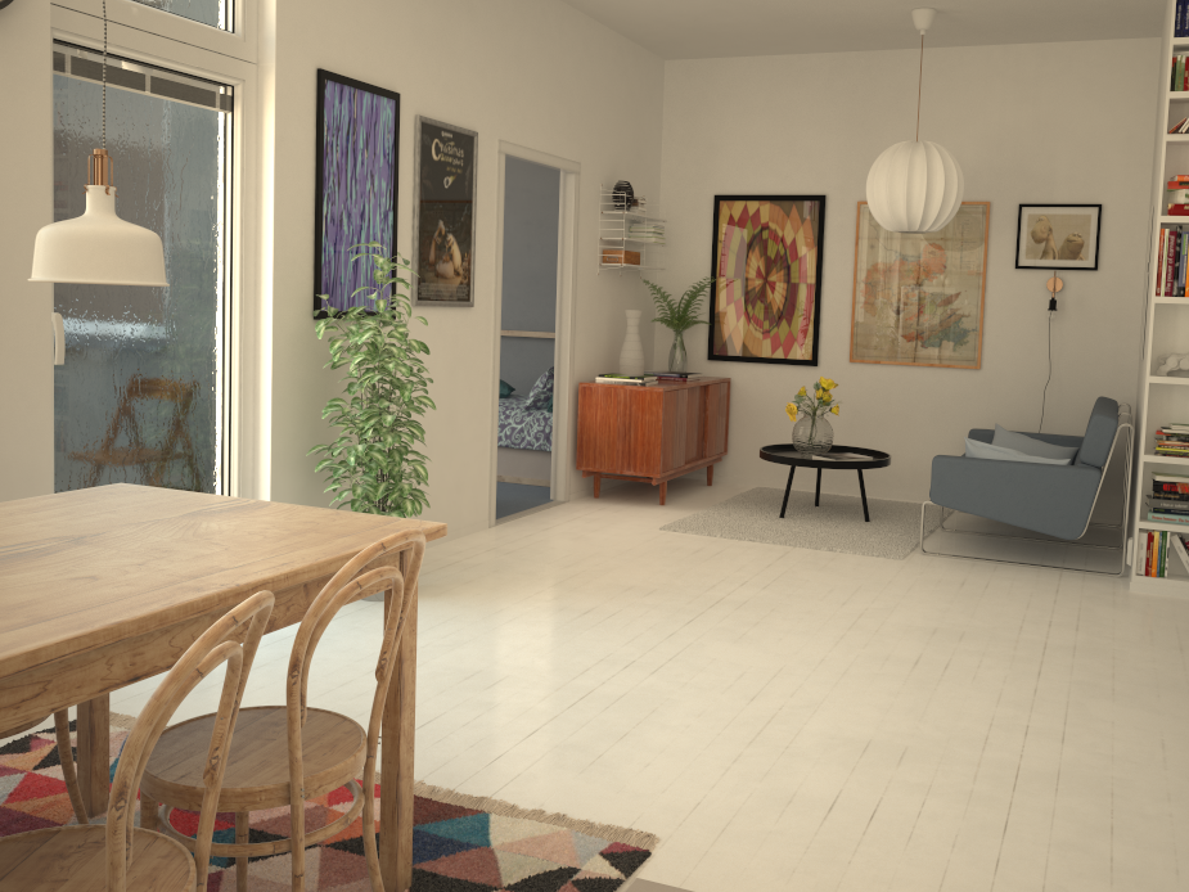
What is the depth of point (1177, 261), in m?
5.128
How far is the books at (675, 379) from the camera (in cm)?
747.9
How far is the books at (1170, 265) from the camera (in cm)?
514.9
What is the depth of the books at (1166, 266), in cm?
516.5
